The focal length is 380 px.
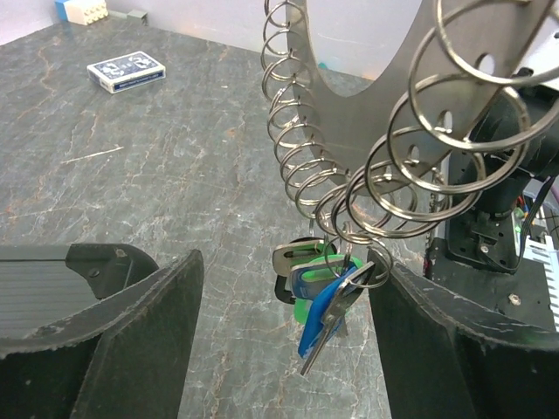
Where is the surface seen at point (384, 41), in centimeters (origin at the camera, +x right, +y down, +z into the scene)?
(18.0, -28.8, 64.0)

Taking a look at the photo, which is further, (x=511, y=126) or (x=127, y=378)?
(x=511, y=126)

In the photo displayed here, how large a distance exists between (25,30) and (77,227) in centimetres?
50.6

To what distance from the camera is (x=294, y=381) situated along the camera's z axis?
0.28 metres

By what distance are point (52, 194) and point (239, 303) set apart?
0.771 ft

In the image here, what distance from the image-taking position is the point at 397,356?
4.28 inches

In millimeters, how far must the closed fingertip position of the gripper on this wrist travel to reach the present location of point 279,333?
178

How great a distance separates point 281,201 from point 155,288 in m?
0.32

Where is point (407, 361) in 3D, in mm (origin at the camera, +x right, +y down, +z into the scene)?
(34, 41, 100)

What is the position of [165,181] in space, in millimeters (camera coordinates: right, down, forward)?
(-127, -32, 424)

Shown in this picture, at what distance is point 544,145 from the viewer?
320 millimetres

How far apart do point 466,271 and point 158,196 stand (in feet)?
1.07

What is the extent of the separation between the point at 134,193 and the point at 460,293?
1.129ft

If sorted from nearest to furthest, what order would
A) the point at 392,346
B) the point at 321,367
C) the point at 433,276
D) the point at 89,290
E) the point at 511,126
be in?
1. the point at 392,346
2. the point at 89,290
3. the point at 321,367
4. the point at 511,126
5. the point at 433,276

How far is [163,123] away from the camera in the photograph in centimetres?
50.3

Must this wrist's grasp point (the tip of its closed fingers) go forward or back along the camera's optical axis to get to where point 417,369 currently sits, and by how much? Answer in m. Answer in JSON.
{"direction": "back", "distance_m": 0.057}

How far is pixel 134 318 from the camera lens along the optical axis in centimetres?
8.5

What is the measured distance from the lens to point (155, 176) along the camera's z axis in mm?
429

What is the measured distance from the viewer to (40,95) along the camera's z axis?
0.52 meters

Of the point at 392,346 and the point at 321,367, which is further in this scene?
the point at 321,367

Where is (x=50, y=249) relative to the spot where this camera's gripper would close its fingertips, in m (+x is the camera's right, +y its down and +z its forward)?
(-0.139, 0.005, 0.078)

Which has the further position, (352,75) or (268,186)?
(352,75)

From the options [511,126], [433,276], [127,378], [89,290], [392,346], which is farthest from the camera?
[433,276]

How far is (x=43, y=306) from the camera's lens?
0.657 ft

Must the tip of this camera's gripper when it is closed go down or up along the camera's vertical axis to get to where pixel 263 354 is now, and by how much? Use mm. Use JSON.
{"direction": "down", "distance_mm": 94}

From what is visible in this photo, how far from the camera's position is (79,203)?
1.280 feet

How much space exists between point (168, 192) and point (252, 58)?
1.207 feet
